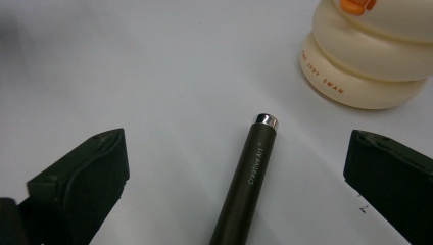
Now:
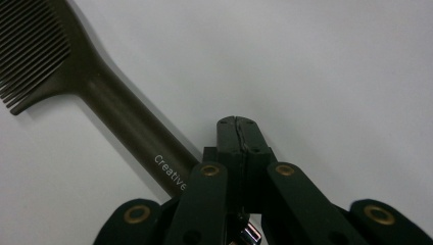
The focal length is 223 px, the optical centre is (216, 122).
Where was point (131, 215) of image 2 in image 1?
on the gripper
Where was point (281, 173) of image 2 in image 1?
on the gripper
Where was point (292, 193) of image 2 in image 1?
on the gripper
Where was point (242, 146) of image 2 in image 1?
on the gripper
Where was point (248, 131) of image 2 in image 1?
on the gripper
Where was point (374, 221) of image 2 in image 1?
on the gripper
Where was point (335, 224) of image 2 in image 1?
on the gripper
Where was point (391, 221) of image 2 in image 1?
on the gripper
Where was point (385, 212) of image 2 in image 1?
on the gripper
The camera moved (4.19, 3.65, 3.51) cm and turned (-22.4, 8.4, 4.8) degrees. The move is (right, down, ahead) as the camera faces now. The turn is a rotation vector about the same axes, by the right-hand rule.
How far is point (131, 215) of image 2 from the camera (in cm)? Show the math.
Same point in image 1: it moves with the camera, so can't triangulate
Depth by eye ≈ 5.4 cm
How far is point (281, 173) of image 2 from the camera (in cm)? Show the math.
Same point in image 1: it moves with the camera, so can't triangulate
Depth by eye ≈ 6.8 cm
